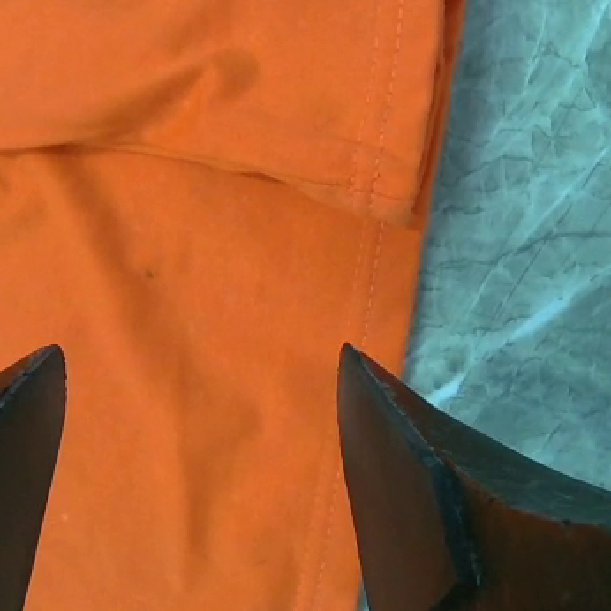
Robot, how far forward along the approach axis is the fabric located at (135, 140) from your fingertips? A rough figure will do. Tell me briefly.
Approx. 104 millimeters.
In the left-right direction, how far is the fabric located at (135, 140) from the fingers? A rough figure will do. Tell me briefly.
I'd say 25 millimeters to the left.
